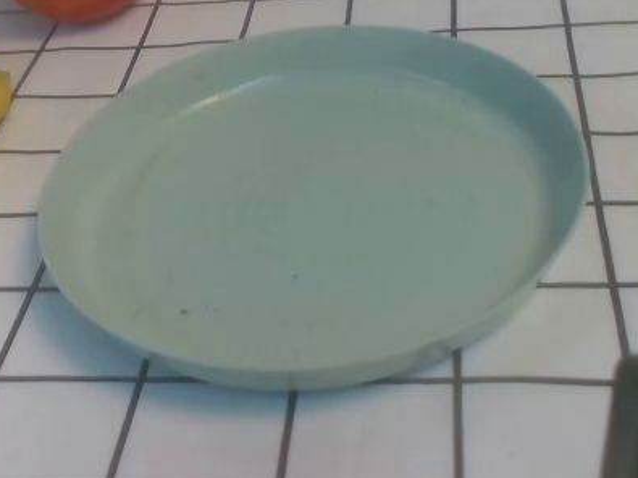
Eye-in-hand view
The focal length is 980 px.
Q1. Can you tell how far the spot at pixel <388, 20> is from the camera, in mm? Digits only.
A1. 458

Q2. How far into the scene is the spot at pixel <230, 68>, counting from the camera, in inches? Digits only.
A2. 16

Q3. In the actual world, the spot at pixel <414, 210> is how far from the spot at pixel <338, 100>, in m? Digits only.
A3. 0.08

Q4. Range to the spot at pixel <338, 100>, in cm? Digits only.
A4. 40

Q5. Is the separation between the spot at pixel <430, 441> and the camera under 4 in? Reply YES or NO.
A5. NO

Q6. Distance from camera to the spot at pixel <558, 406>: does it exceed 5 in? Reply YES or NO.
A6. YES

